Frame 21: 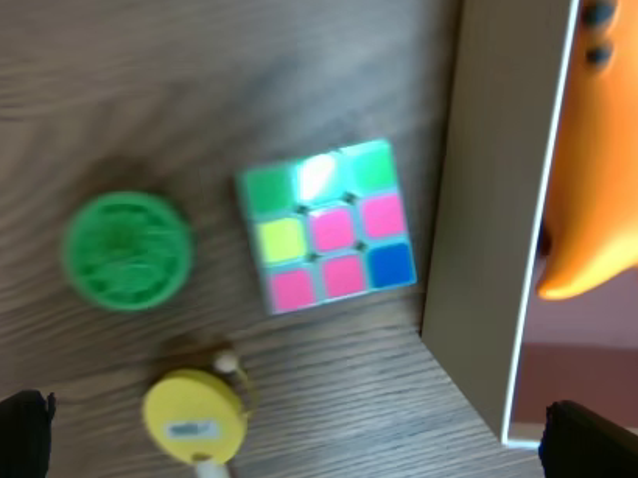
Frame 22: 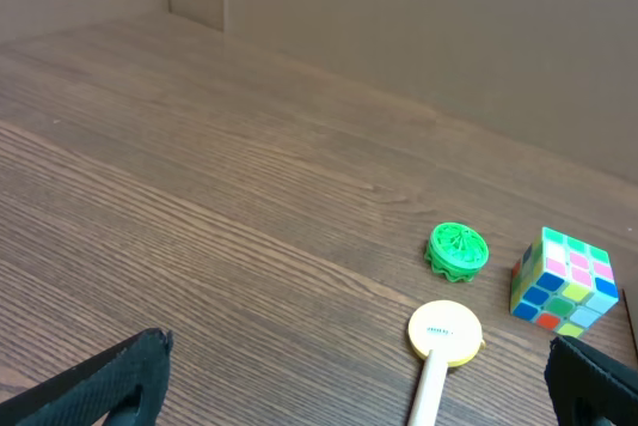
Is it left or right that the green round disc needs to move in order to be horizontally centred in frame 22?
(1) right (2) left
2
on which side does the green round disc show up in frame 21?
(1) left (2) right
1
